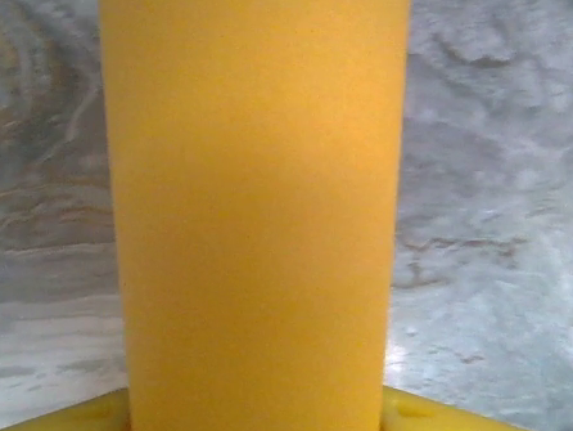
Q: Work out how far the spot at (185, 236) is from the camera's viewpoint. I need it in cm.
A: 5.8cm
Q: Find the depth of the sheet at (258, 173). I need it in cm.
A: 5.7cm
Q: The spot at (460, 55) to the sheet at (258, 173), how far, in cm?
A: 16.9cm
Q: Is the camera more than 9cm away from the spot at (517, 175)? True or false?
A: true
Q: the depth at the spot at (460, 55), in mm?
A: 200mm
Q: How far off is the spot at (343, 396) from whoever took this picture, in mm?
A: 67mm
